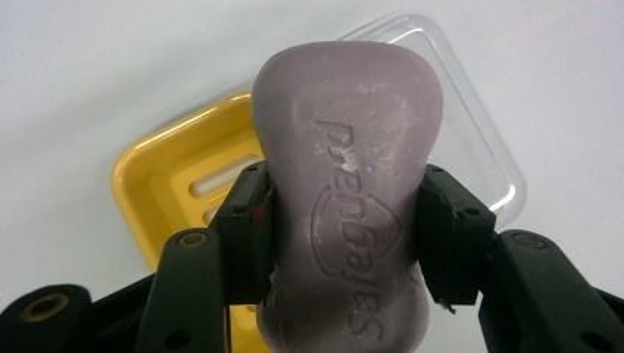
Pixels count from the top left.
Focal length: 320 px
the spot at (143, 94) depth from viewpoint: 18.3 cm.
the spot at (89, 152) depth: 18.2 cm.
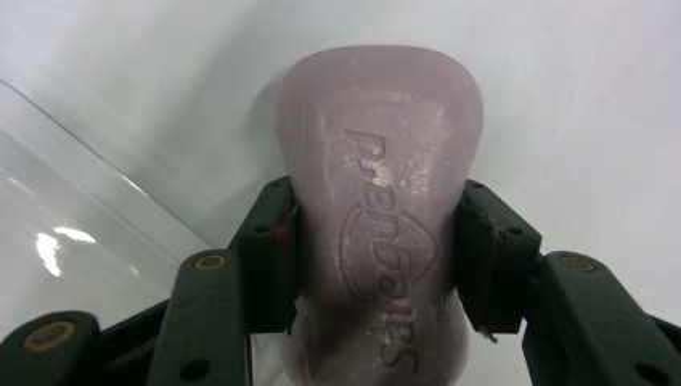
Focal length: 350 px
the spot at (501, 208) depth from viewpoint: 7.7 cm.
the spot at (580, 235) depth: 11.4 cm.
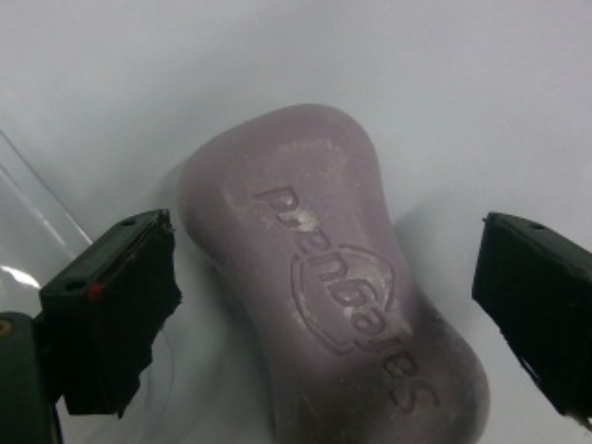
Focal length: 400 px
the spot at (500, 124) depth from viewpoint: 12.8 cm.
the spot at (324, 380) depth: 8.3 cm.
